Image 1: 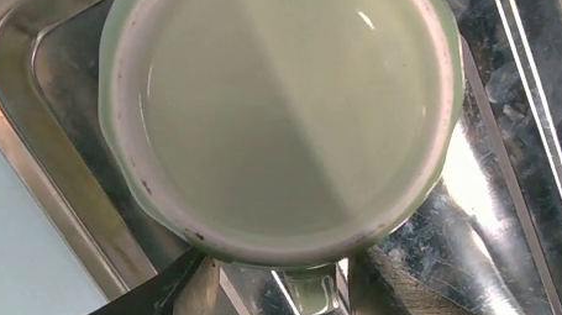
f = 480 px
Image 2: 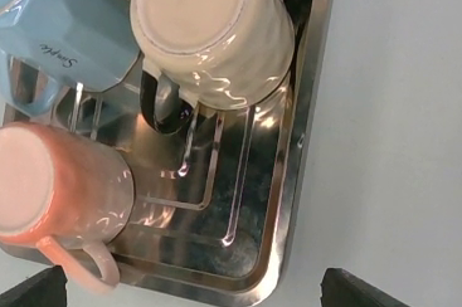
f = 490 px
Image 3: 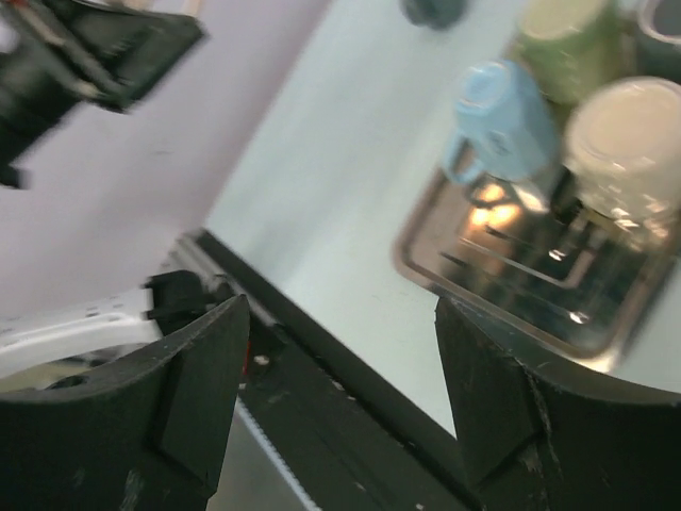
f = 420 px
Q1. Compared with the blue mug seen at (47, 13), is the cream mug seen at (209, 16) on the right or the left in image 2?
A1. right

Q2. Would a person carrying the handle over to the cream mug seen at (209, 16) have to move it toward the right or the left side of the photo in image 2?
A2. right

